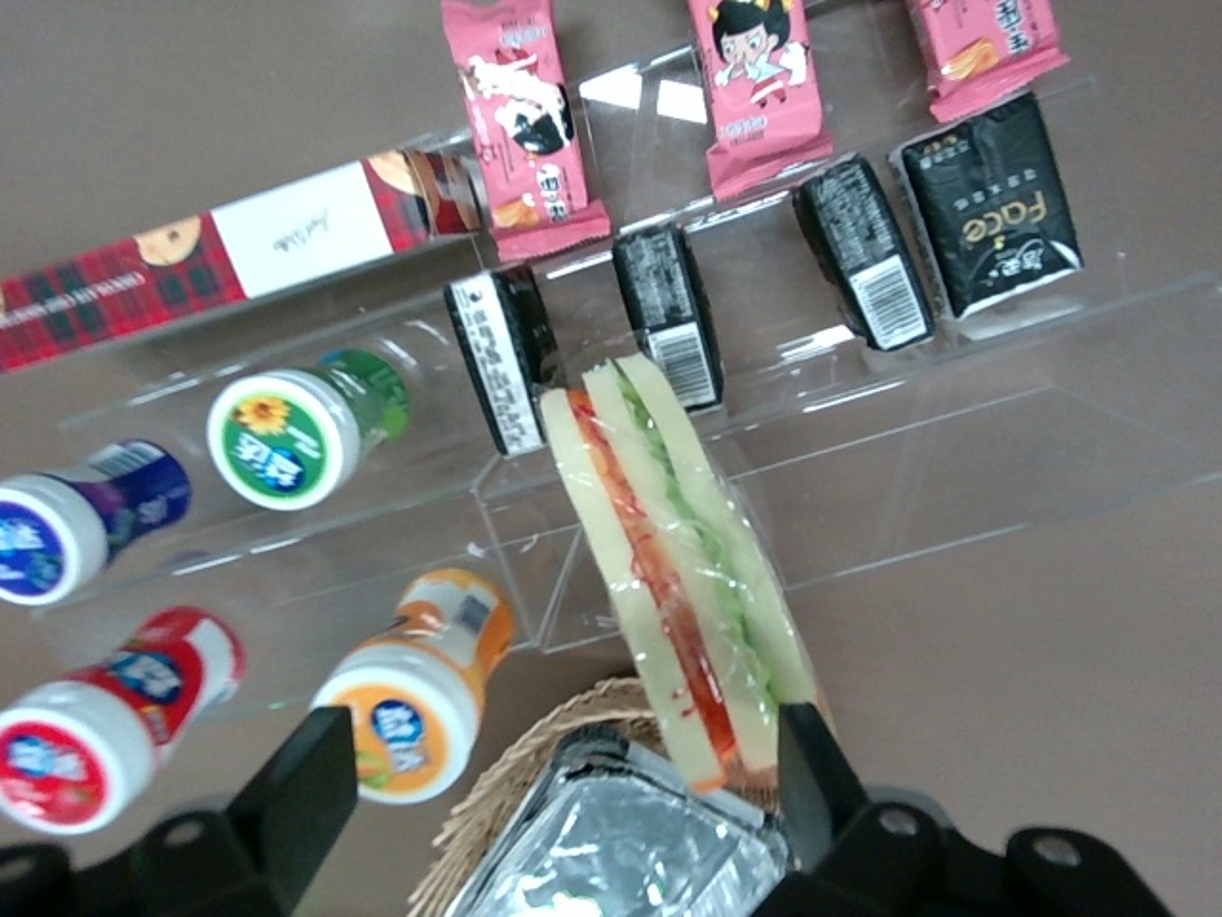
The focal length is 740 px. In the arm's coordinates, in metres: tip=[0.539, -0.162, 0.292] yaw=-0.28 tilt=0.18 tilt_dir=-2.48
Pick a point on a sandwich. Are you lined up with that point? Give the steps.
Sandwich: pixel (678, 572)
Going straight down, the gripper lands at: (619, 548)
Gap right in the picture: about 0.019 m
Gap up in the picture: about -0.005 m
Picture right, in the arm's axes = (cos(yaw), sin(yaw)) = (cos(-0.28), sin(-0.28)) = (0.961, -0.276)
Picture up, in the arm's axes = (-sin(yaw), cos(yaw)) = (0.276, 0.961)
Move = gap right * picture right + gap up * picture up = 0.019 * (0.961, -0.276) + (-0.005) * (0.276, 0.961) = (0.017, -0.010) m
Goal = tip + move = (0.539, -0.162) + (0.017, -0.010) = (0.556, -0.172) m
Distance to move = sqrt(0.017^2 + (-0.010)^2) = 0.01972 m
Lined up (within 0.02 m)? 0.01972 < 0.02, so yes
